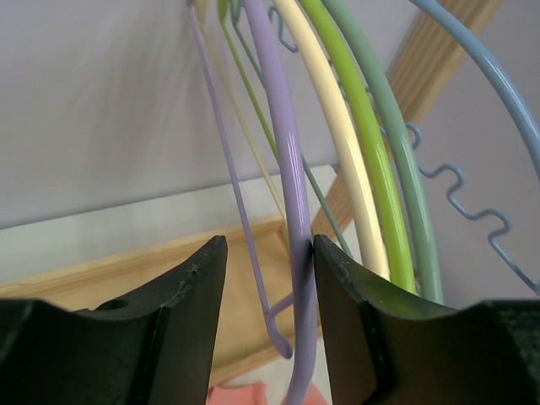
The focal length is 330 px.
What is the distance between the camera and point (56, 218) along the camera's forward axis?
60.2 cm

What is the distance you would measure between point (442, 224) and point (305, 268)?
0.593m

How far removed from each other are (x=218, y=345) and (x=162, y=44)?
0.450 meters

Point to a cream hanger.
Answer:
(344,143)

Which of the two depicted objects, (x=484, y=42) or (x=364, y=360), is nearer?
(x=364, y=360)

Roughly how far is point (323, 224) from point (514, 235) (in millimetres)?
321

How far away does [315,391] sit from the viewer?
50.3 cm

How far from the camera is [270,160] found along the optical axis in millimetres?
742

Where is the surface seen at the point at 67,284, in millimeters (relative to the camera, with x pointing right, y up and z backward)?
(-322, -125, -511)

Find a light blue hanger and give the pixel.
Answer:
[498,72]

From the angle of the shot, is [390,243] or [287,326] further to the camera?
[287,326]

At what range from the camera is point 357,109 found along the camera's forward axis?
152mm

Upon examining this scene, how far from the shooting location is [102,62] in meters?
0.419

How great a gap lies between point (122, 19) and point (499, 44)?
536 millimetres

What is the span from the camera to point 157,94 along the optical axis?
1.610ft

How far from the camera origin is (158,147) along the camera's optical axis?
57.0cm

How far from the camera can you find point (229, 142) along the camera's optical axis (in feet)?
2.100

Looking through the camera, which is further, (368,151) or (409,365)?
(368,151)

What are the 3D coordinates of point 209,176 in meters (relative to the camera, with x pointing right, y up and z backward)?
(-0.133, 0.060, -0.696)

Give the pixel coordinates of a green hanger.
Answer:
[373, 148]
